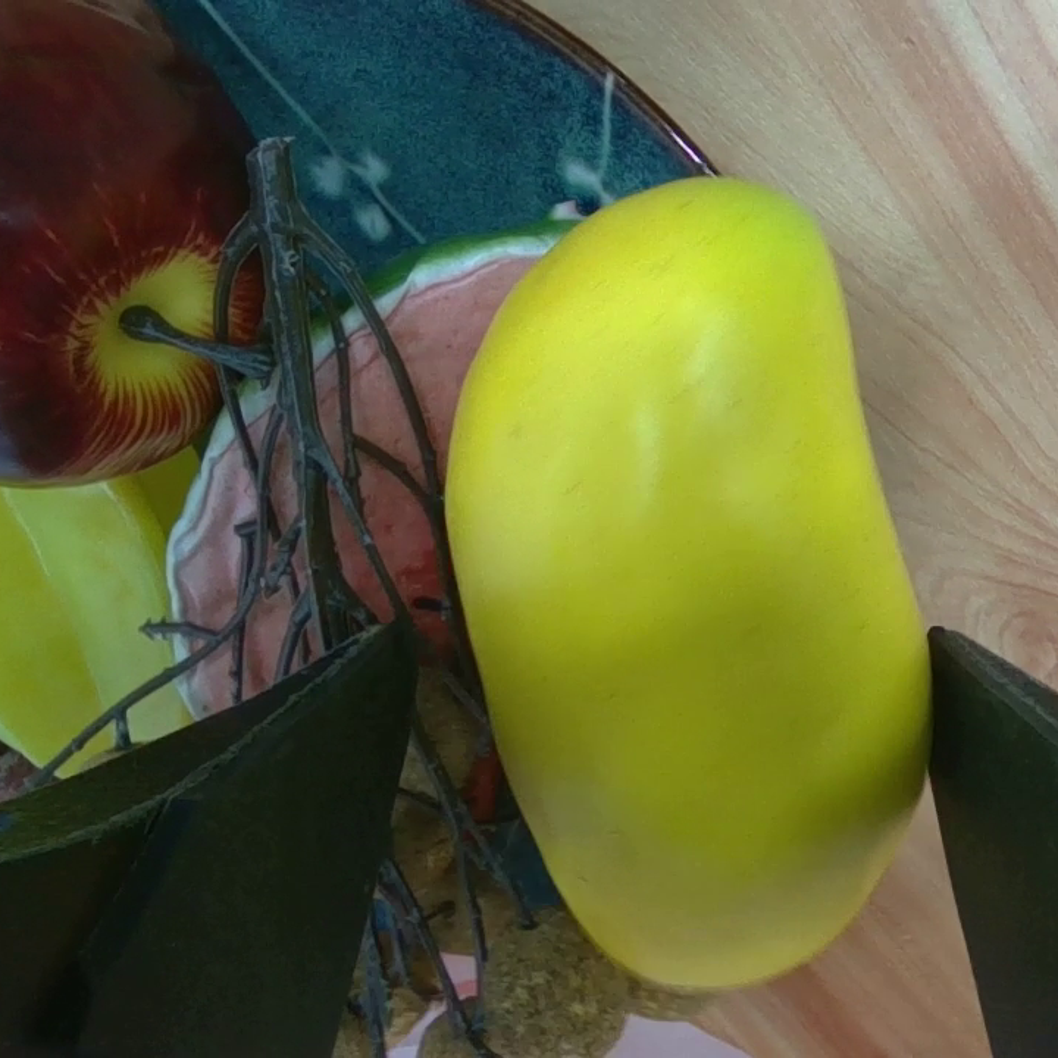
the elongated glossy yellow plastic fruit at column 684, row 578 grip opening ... 5.8 cm.
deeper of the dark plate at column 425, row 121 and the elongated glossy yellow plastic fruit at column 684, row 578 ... The dark plate.
